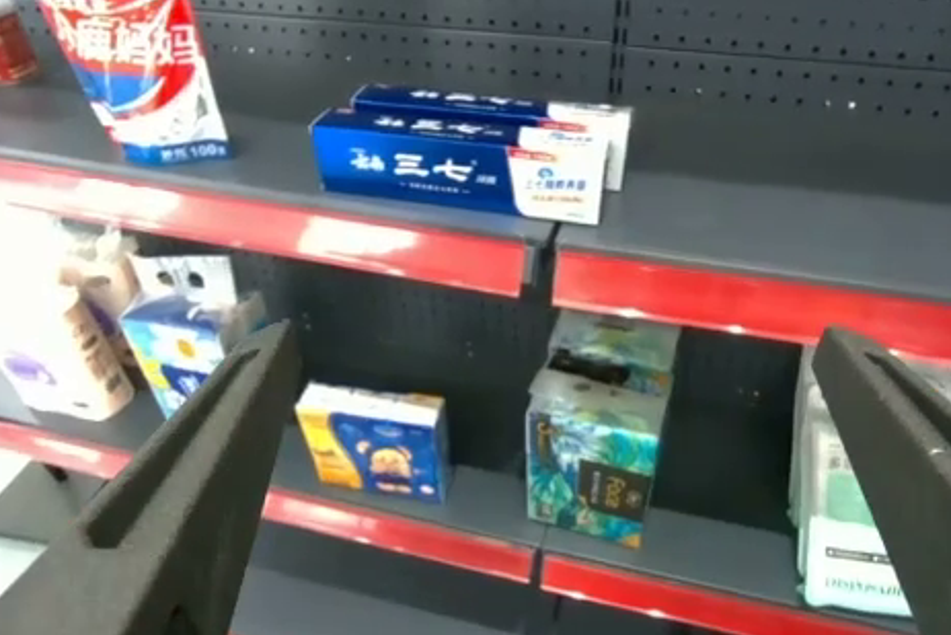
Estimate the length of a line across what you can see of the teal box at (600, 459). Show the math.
True size ≈ 12.9 cm
Edges: (527, 443), (653, 472)
Apparent size = √((653 - 527)² + (472 - 443)²) = 129 px
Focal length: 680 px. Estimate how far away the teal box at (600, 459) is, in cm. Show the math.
Distance from the camera = focal length × true size / apparent size = 680 × 12.9 / 129 = 68.0 cm
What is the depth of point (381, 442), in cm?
74.3
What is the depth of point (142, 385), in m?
0.935
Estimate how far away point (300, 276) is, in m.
0.979
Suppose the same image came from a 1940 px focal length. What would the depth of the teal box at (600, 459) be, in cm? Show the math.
Distance from the camera = focal length × true size / apparent size = 1940 × 12.9 / 129 = 194.0 cm
